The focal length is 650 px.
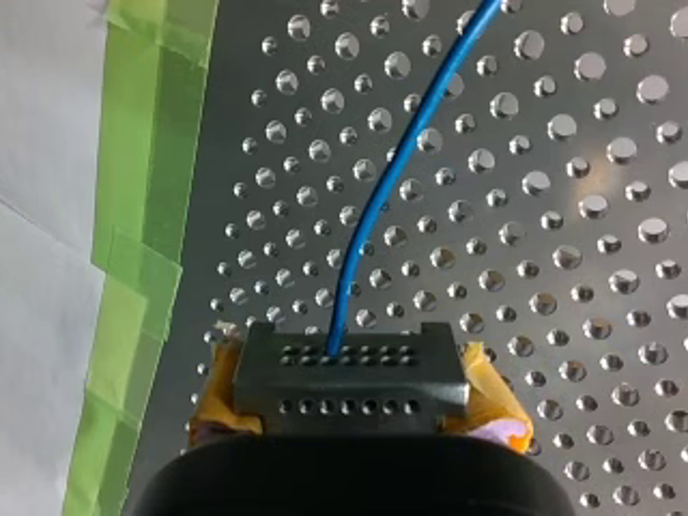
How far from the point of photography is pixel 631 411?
23.8 centimetres

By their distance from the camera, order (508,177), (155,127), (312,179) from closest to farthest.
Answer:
(508,177) → (312,179) → (155,127)

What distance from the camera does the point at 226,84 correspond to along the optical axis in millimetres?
259

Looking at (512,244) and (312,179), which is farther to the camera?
(312,179)

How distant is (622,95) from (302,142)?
0.115m

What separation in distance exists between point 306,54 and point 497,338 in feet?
0.424

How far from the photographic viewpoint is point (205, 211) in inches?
11.27

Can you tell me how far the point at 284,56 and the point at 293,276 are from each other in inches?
3.53

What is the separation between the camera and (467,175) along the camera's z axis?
9.14 inches

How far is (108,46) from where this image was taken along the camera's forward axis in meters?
0.276

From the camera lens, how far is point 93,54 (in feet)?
0.923

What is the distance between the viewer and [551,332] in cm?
24.1

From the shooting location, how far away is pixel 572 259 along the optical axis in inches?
8.96

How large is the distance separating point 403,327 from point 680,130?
4.82 inches

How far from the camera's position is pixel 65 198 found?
1.049 feet

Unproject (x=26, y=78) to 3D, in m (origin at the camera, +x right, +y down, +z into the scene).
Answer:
(-0.147, -0.083, 0.303)

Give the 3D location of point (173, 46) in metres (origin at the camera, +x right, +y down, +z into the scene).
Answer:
(-0.069, -0.085, 0.263)

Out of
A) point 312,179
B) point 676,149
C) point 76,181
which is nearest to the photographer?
point 676,149

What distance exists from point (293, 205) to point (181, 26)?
8.2 cm

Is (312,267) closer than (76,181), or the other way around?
(312,267)

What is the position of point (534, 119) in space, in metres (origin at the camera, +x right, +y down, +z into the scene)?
(0.063, -0.046, 0.217)

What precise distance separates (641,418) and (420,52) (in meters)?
0.154

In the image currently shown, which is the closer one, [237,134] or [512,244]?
[512,244]
